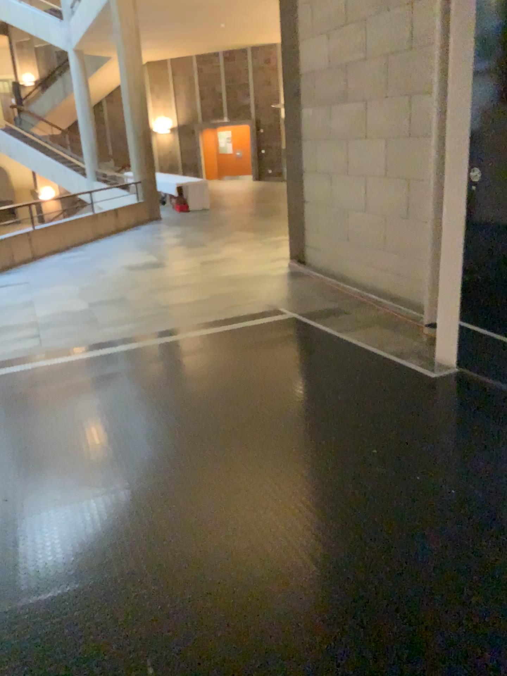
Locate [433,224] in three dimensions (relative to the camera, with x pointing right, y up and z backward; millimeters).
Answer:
(1433, 842, -4500)

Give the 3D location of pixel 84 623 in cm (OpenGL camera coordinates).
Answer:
(-58, -101, -197)

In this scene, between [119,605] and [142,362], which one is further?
[142,362]

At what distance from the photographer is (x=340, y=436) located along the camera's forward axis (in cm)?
315

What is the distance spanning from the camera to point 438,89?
389 centimetres

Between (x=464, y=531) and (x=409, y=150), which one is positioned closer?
(x=464, y=531)

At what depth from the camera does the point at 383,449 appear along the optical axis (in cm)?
295

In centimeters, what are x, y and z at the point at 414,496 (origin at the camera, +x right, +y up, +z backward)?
(72, -73, -251)

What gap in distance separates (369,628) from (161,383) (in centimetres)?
260

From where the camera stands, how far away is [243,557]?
223cm

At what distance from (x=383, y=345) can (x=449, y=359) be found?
63cm

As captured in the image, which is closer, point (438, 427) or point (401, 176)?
point (438, 427)

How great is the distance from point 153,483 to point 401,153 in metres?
3.29

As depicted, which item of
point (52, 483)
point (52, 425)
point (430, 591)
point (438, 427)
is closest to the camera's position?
point (430, 591)

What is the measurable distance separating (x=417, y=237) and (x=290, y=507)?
2885 millimetres

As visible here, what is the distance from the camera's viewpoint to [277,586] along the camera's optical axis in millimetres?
2057

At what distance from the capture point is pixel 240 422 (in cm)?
339

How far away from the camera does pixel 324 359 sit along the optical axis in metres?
4.35

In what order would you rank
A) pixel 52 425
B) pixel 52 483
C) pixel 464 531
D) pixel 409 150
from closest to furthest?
pixel 464 531 < pixel 52 483 < pixel 52 425 < pixel 409 150

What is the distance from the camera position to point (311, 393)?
12.3 feet

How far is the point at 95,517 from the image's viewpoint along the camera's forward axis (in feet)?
8.47

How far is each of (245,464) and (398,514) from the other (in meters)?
0.85

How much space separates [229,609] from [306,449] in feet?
3.88
